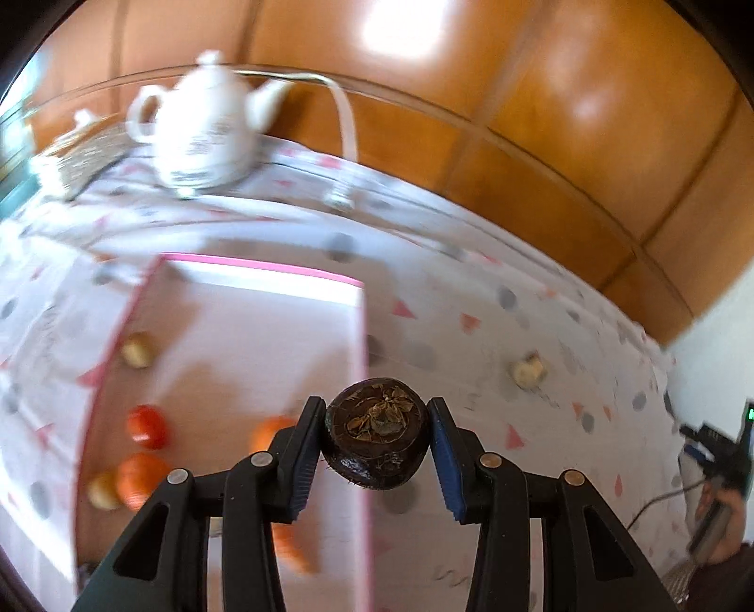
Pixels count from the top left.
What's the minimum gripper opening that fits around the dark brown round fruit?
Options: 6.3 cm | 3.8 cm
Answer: 3.8 cm
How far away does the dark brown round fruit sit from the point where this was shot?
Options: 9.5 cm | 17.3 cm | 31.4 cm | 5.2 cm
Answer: 9.5 cm
